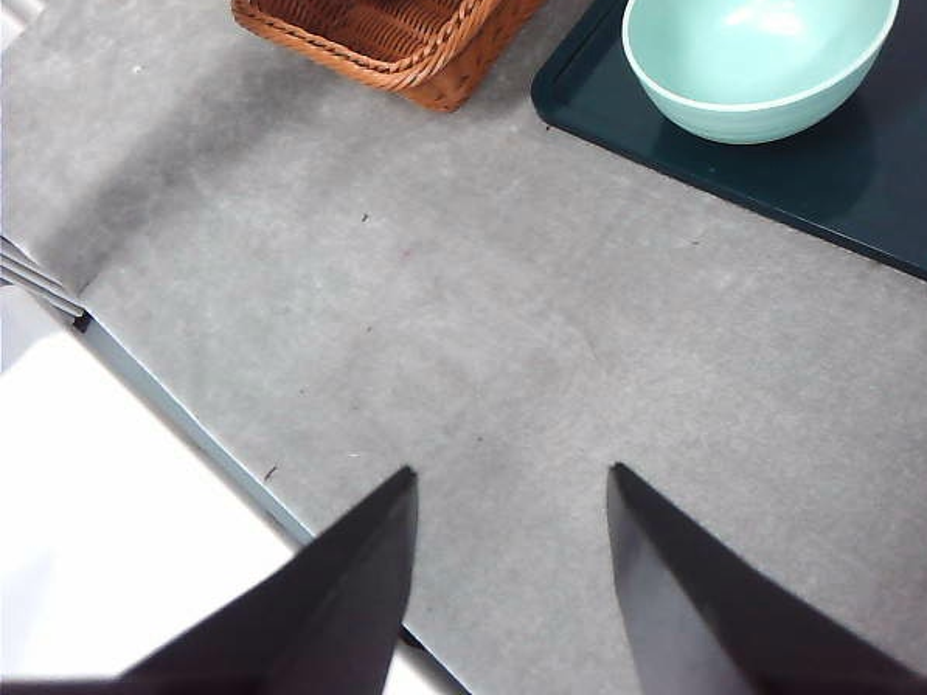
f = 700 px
Prompt: How far do I shift left or right to line up with the bowl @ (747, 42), in millimetres? Return JSON. Count right as positive.
Response: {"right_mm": 127}

Prompt: What forward advance puts the fingertips level with the dark tray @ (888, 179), in millimetres? Return JSON.
Response: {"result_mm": 222}

Prompt: Is the tool tip left of the dark tray? Return JSON.
Response: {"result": true}

Prompt: gripper pushed 600 millimetres where it points... still short of the bowl? Return JSON.
Response: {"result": false}

